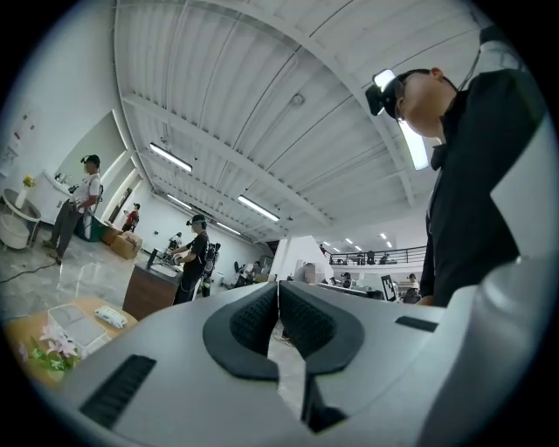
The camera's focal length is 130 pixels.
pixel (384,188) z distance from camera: 194 centimetres
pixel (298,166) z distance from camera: 219 centimetres
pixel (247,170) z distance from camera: 233 centimetres
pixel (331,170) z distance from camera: 205 centimetres
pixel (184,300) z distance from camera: 132 centimetres
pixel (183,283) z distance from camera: 138 centimetres
